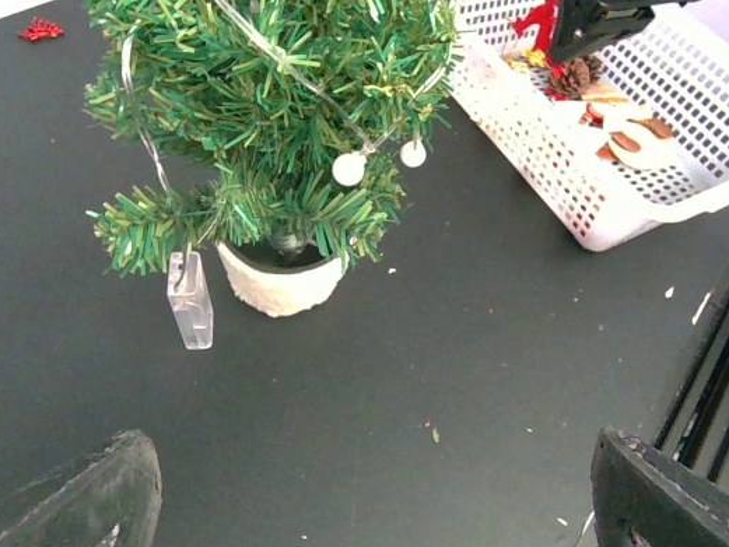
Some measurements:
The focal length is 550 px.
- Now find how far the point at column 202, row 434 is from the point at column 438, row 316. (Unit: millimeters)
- About 194 mm
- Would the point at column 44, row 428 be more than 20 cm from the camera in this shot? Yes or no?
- Yes
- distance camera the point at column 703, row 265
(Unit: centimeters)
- About 50.8 cm
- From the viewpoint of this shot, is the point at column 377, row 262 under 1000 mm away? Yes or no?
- Yes
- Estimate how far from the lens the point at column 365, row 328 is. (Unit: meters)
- About 0.420 m
